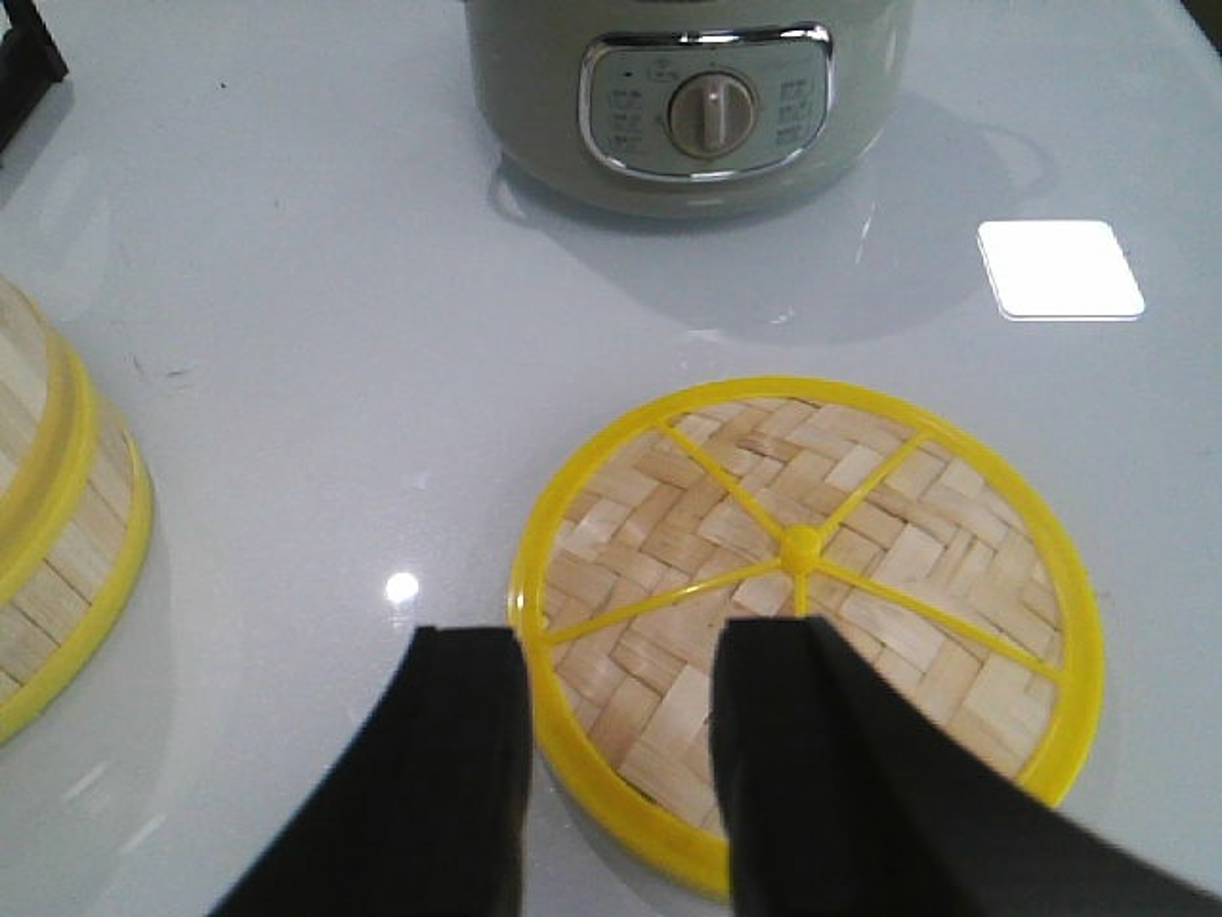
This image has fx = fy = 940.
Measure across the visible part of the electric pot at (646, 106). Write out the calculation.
Real size ≈ 21.8 cm
Edge pixels: (482, 107), (890, 107)
Apparent size = 890 - 482 = 408 px
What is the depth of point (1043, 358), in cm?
45.4
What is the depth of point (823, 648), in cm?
10.5
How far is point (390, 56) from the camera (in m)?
0.648
